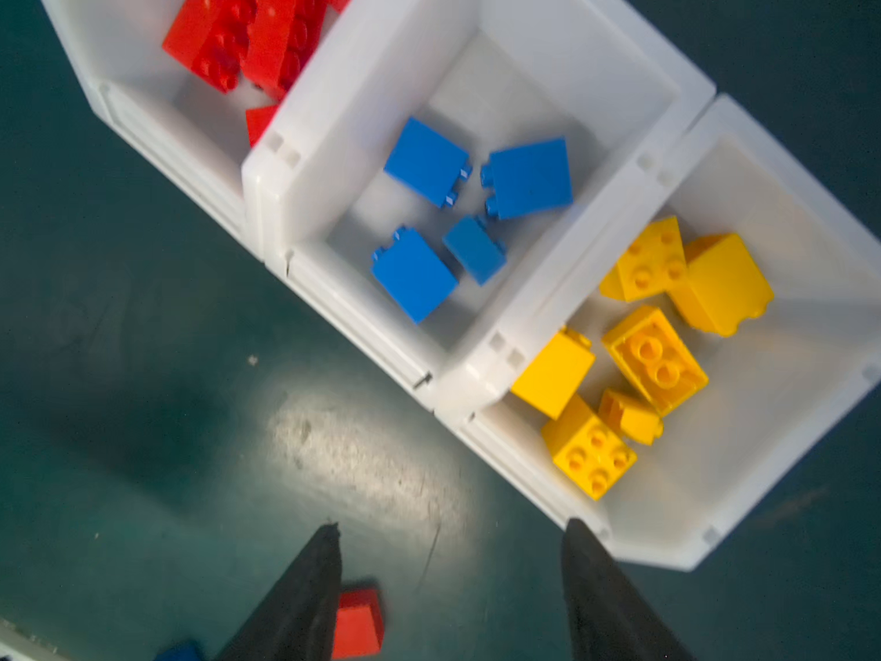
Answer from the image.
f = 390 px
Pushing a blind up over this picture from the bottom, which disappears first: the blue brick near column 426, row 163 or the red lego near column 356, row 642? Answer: the red lego
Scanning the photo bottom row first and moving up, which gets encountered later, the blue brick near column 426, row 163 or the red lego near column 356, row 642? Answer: the blue brick
